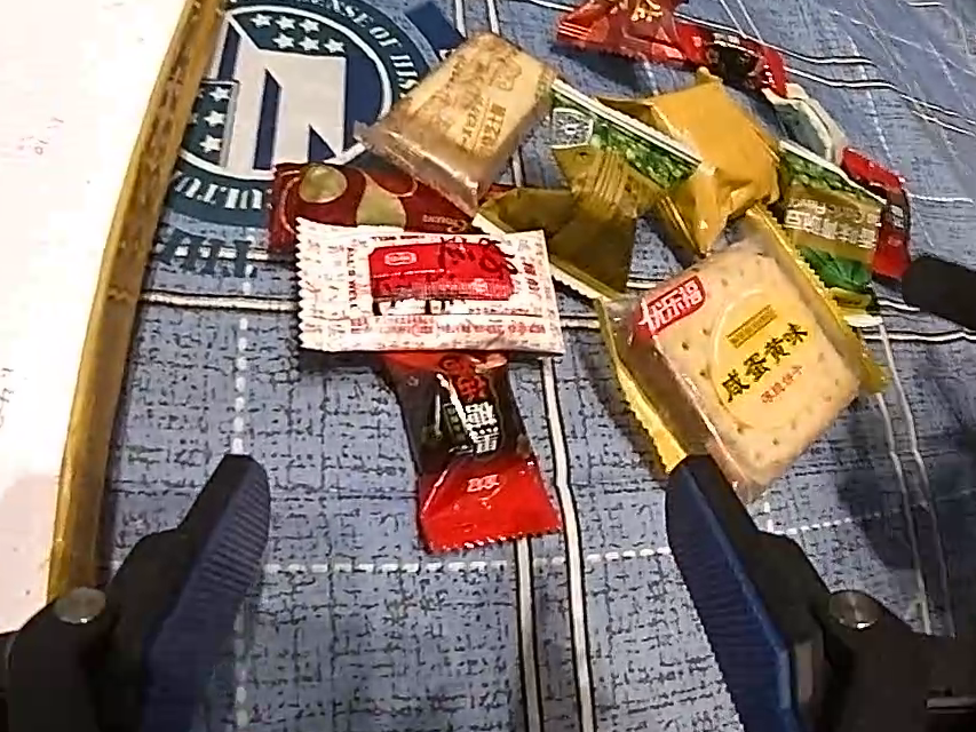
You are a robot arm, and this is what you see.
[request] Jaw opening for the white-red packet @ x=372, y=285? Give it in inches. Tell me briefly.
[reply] The real width of the white-red packet @ x=372, y=285 is roughly 1.2 inches.
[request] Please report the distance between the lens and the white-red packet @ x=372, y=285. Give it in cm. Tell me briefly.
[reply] Along the camera's viewing axis, the white-red packet @ x=372, y=285 is 18.2 centimeters out.
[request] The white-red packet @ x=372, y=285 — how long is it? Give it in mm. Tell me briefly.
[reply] Judging from the image, the white-red packet @ x=372, y=285 is about 70 millimeters long.
